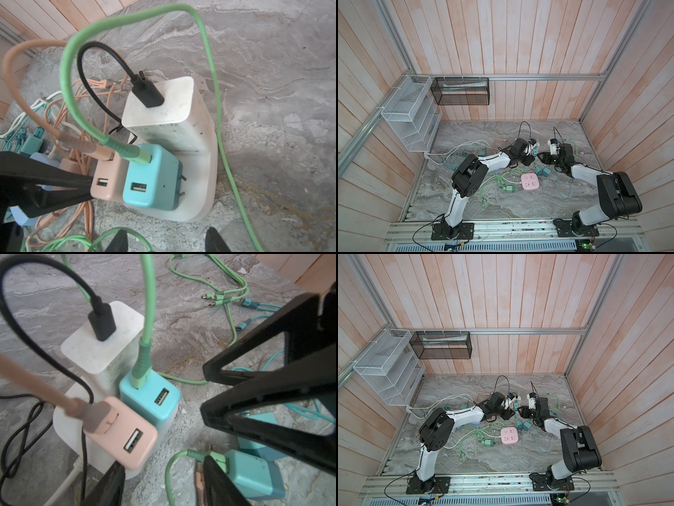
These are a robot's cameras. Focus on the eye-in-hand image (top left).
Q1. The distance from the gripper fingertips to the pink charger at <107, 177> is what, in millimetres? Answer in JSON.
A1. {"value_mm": 56}

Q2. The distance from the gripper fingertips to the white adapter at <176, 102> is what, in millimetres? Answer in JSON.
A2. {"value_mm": 75}

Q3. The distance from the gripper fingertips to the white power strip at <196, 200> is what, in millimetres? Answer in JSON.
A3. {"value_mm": 45}

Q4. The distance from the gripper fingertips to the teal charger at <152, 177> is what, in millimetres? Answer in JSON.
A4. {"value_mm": 33}

